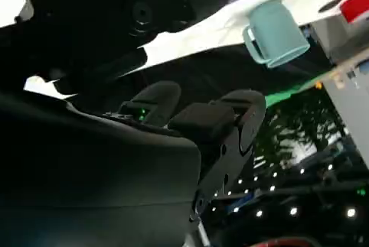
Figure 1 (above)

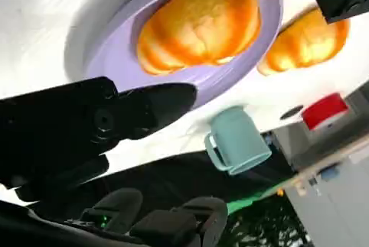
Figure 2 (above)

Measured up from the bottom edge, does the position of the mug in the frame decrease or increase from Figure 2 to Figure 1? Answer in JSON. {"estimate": "increase"}
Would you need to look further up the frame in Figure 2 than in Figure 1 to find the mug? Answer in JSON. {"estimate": "no"}
